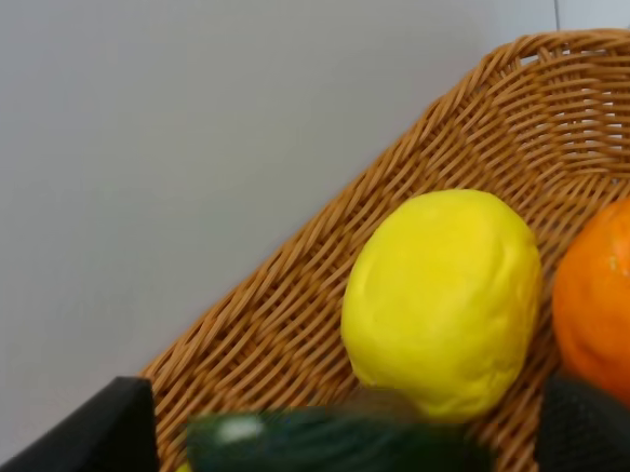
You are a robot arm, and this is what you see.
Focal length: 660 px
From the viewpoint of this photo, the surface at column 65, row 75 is 18.2 cm away.
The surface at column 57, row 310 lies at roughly 20.1 cm from the camera.
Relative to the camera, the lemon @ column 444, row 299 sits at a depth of 19.2 cm.
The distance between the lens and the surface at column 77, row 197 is 19.4 cm.
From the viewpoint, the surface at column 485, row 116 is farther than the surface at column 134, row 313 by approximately 6.0 cm.
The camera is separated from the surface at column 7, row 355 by 19.6 cm.
